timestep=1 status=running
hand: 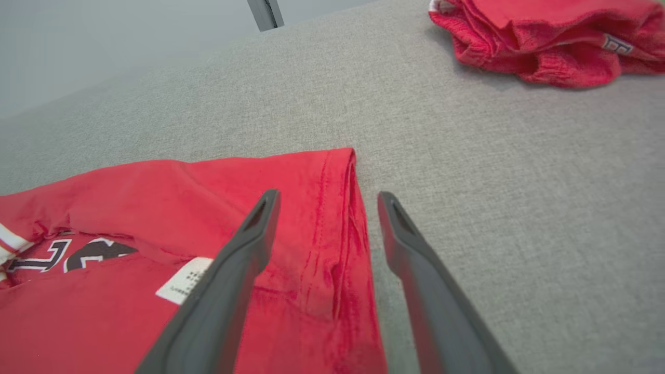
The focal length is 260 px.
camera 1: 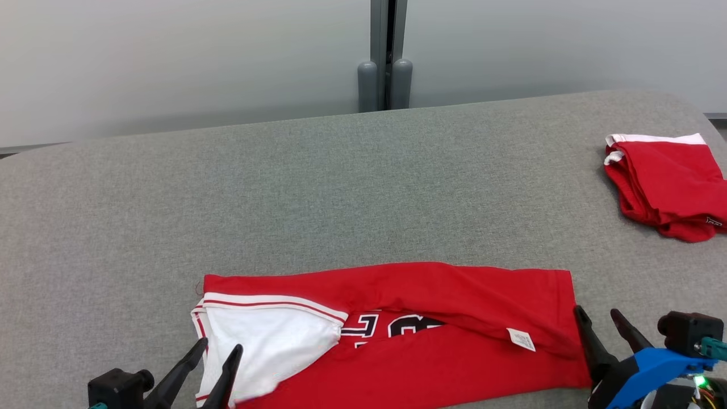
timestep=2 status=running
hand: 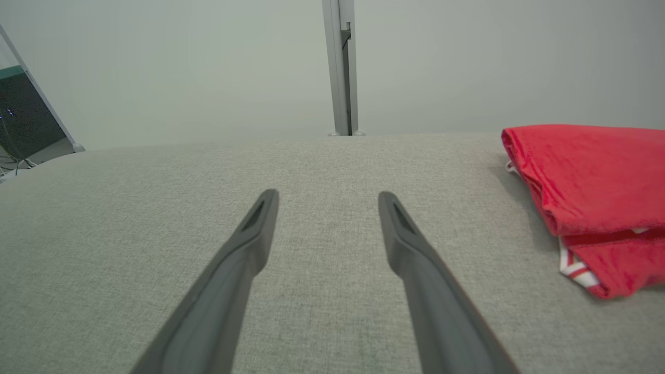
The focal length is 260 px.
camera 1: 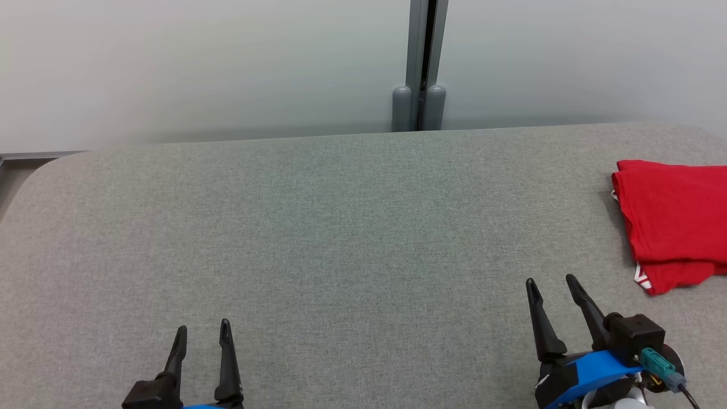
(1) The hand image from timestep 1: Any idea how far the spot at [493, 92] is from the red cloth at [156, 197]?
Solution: 26 cm
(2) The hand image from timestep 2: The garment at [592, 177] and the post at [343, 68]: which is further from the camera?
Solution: the post
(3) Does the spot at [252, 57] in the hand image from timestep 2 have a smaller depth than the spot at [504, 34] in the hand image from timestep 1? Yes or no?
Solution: no
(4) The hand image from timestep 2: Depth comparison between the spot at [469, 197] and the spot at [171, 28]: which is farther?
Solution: the spot at [171, 28]
